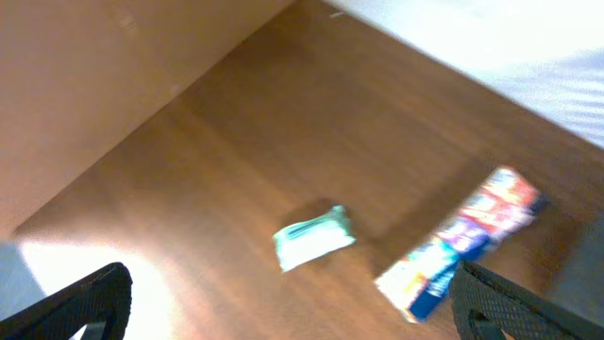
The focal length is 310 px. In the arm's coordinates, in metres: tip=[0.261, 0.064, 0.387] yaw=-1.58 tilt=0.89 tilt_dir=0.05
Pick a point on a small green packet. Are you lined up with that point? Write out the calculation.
Small green packet: pixel (309, 239)
Spot straight below the gripper: (318, 305)
Offset right in the picture ≈ -0.013 m
Offset up in the picture ≈ 0.092 m
Picture right, in the arm's axes = (cos(yaw), sin(yaw)) = (cos(-1.58), sin(-1.58)) = (-0.009, -1.000)
Picture up, in the arm's axes = (-sin(yaw), cos(yaw)) = (1.000, -0.009)
Move = offset right * picture right + offset up * picture up = -0.013 * (-0.009, -1.000) + 0.092 * (1.000, -0.009) = (0.092, 0.012) m
New position = tip + move = (0.261, 0.064) + (0.092, 0.012) = (0.353, 0.076) m
Length of the move = sqrt(0.092^2 + 0.012^2) = 0.093 m
Lined up (within 0.02 m)? 0.093 >= 0.02, so no
